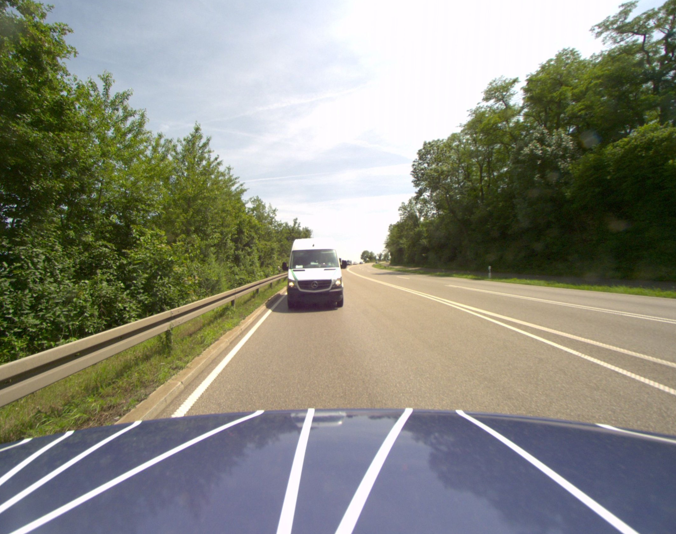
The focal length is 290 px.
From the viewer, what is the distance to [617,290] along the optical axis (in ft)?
48.8

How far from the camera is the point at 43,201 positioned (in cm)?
494

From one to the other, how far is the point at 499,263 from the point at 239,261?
93.5 feet

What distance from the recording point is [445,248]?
167 feet

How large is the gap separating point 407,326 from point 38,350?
24.4 feet

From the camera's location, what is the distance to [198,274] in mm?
10845

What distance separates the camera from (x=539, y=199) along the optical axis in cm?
2512

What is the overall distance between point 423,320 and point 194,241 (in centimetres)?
906

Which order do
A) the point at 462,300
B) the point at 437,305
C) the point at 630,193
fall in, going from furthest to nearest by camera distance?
the point at 630,193
the point at 462,300
the point at 437,305

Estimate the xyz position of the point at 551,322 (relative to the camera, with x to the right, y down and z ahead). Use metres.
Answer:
(5.30, 1.40, 7.83)

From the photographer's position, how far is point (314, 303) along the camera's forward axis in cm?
924

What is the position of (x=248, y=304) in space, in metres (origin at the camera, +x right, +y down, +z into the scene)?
(-3.65, 1.49, 11.26)

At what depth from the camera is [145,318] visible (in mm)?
7214

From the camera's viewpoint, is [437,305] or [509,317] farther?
[437,305]

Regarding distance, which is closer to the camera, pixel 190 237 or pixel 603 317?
pixel 603 317

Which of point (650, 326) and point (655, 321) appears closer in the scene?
point (650, 326)

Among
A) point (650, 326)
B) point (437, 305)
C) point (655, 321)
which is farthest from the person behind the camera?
point (437, 305)

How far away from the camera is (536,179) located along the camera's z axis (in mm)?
23973

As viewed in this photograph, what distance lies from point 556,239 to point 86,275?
32175mm

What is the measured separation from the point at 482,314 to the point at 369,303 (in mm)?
3957

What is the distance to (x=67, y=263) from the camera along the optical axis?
5.59 m

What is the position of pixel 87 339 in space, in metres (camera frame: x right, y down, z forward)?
(-5.08, 1.47, 5.37)

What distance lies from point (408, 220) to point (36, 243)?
67.9 meters
